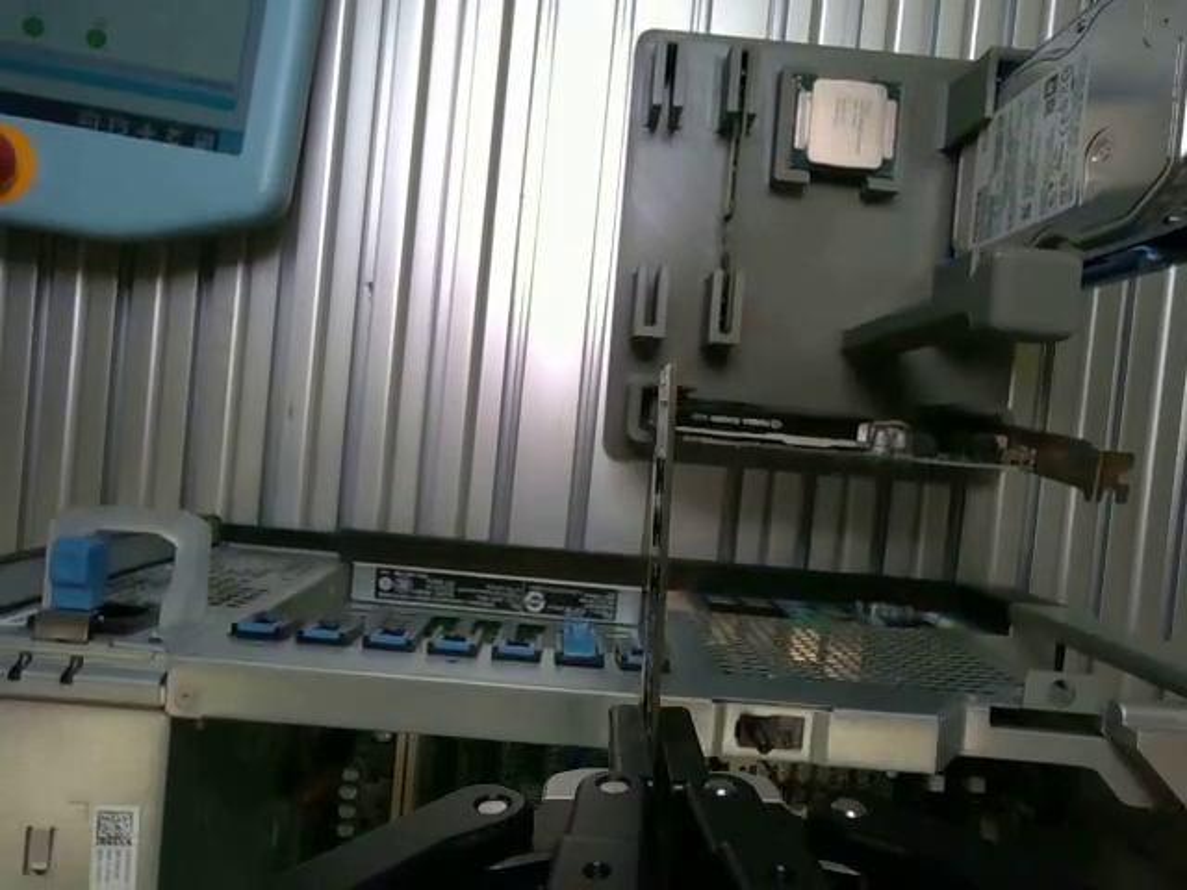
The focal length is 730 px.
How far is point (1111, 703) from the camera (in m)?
0.23
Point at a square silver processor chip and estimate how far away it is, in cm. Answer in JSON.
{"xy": [846, 119], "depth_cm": 35.7}
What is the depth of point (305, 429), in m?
0.37
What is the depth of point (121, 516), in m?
0.23
